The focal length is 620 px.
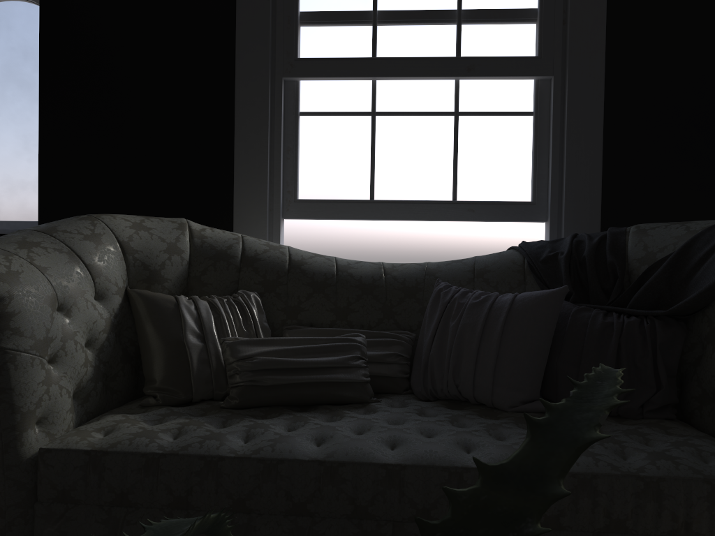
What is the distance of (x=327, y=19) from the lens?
3180 millimetres

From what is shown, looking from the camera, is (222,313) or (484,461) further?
(222,313)

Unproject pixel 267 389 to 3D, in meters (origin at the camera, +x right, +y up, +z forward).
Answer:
(-0.30, -0.36, 2.07)

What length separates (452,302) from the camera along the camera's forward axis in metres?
2.35

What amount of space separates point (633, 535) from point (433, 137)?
216 centimetres

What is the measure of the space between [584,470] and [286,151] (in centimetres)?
223

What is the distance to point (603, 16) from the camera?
9.91ft

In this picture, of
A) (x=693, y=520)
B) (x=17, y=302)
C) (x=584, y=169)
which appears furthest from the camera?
(x=584, y=169)

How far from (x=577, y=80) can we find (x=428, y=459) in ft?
7.22

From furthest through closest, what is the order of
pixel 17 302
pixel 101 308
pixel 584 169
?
pixel 584 169 > pixel 101 308 > pixel 17 302

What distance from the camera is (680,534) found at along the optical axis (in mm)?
1574

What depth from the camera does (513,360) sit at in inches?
83.9

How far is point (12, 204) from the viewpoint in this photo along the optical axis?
149 inches

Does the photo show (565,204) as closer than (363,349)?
No

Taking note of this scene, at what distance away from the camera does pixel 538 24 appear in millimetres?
3083

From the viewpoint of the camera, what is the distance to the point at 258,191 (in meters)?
3.17

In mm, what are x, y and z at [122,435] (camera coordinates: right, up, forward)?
(-673, -445, 1772)

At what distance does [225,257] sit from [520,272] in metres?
1.23

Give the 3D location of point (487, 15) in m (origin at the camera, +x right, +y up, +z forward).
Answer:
(0.66, 1.34, 3.12)

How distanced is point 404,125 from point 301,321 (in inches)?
49.7

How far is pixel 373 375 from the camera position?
2.33m

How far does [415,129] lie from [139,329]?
174 cm

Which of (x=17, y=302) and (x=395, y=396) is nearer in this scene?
(x=17, y=302)
